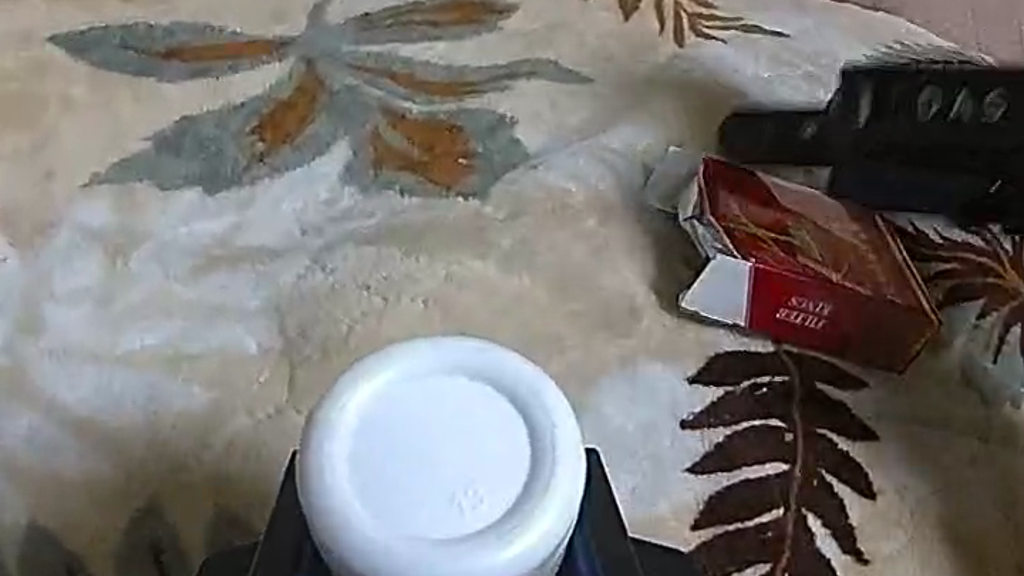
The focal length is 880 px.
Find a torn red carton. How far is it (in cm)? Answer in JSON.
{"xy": [804, 269], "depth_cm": 22.5}
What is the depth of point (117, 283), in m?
0.199
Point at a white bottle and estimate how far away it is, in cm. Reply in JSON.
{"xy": [440, 468], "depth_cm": 8.5}
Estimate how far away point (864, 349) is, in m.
0.236
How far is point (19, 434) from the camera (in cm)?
16.6
